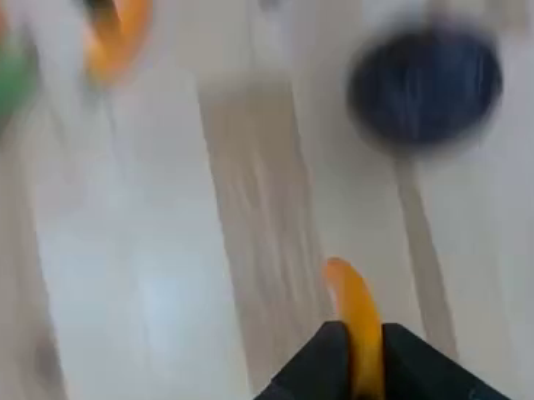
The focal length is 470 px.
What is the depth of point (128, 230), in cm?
22.8
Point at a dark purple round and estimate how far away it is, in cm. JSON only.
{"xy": [427, 79], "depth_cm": 18.5}
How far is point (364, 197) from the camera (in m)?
0.24
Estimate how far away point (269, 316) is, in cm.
23.2
